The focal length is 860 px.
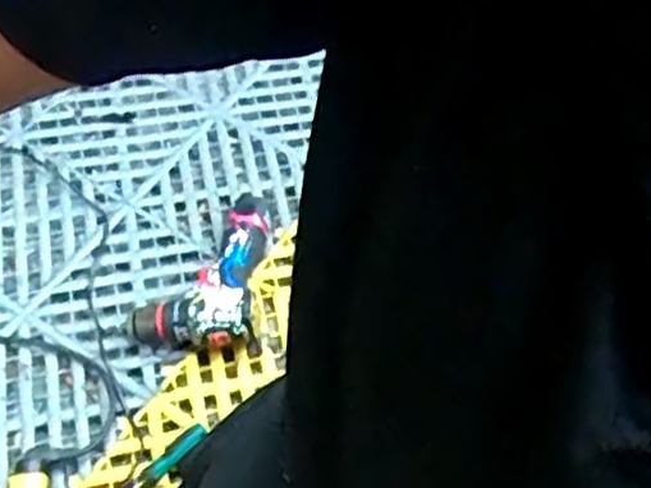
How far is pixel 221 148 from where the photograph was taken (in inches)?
47.91

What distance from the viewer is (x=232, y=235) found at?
1.076m

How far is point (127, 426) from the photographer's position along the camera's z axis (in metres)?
0.990

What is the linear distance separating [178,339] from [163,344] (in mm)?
34

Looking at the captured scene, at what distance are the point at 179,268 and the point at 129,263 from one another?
0.211 feet

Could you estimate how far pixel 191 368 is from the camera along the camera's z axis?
103.4 cm

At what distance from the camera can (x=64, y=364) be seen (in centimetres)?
103.0

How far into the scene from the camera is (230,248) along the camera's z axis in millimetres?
1068

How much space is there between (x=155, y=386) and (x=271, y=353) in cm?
14.4

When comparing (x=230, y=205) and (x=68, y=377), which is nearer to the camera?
(x=68, y=377)

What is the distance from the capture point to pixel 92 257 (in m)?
1.116

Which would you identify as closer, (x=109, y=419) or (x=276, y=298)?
(x=109, y=419)

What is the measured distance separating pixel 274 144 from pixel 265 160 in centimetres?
3.0

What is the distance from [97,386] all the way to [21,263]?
0.207 m

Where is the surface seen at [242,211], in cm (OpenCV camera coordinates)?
(-10.7, -4.2, 111.4)

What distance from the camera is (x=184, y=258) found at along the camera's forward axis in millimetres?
1123

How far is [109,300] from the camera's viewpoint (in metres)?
1.084

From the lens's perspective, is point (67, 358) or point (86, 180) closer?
point (67, 358)

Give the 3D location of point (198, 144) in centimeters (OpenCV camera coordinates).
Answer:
(-17.8, -14.0, 121.7)

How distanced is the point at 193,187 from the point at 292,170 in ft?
0.461

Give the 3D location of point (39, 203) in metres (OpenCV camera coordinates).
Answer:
(-0.371, -0.052, 1.119)
